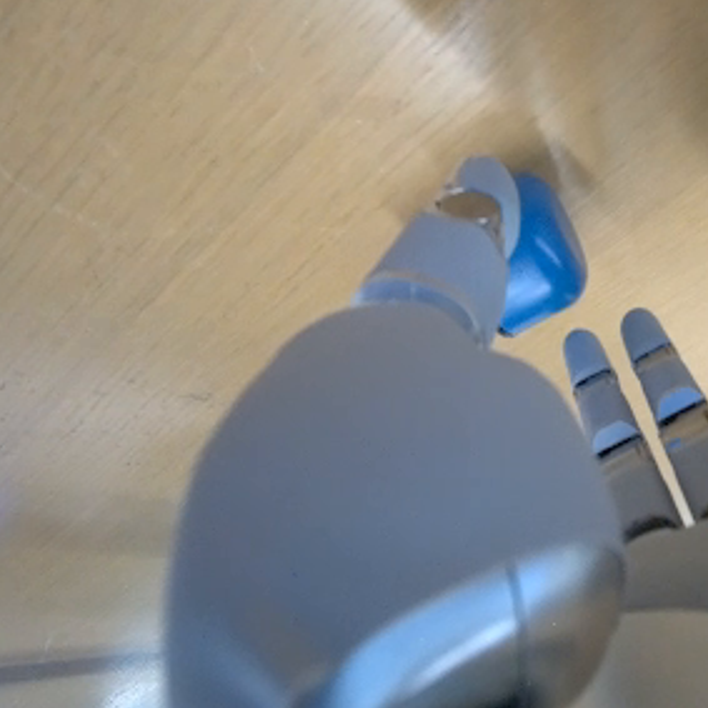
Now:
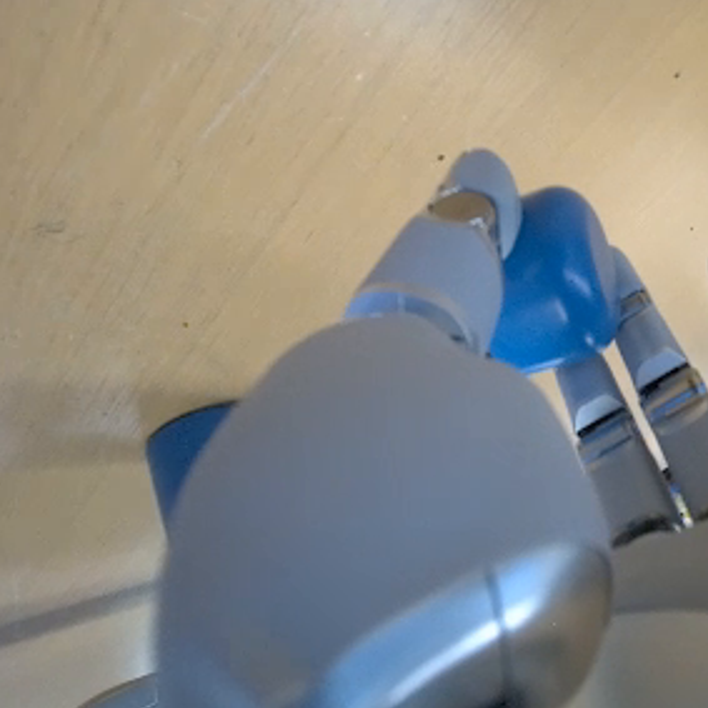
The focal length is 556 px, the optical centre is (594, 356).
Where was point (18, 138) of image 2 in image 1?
[188, 331]
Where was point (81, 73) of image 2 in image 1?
[252, 297]
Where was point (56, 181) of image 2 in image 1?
[204, 359]
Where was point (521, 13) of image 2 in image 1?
[618, 284]
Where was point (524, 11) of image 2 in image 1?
[621, 282]
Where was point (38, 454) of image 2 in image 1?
[106, 537]
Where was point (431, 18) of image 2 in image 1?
hidden
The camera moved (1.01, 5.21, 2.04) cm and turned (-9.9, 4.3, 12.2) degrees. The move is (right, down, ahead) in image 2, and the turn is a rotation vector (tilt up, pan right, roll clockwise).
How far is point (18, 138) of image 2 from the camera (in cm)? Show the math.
Same point in image 1: (188, 331)
Lens distortion: small, but non-square pixels can throw off triangulation
Depth by eye ≈ 16.9 cm
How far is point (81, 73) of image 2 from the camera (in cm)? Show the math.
Same point in image 1: (252, 297)
Lens distortion: small, but non-square pixels can throw off triangulation
Depth by eye ≈ 16.4 cm
